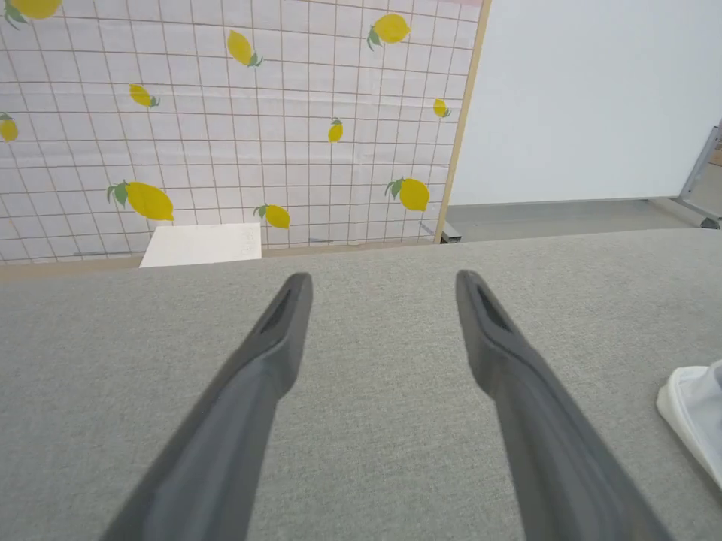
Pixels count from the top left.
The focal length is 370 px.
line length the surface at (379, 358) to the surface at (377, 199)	63.6 centimeters
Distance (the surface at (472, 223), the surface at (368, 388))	99.8 centimeters
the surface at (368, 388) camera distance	23.6 centimeters
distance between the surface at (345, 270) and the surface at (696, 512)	27.9 centimeters
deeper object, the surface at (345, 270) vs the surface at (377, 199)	The surface at (377, 199)
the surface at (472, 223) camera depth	114.7 centimeters
